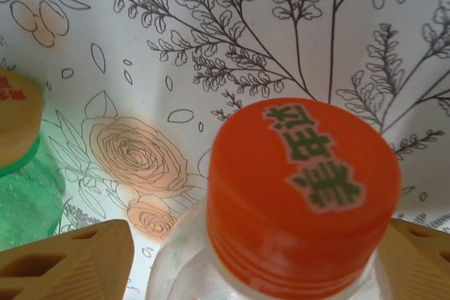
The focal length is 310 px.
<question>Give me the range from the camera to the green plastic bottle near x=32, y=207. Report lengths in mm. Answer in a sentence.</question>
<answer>I'd estimate 111 mm.</answer>
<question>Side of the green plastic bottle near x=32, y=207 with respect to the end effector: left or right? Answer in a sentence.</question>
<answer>For the green plastic bottle near x=32, y=207, it's left.</answer>
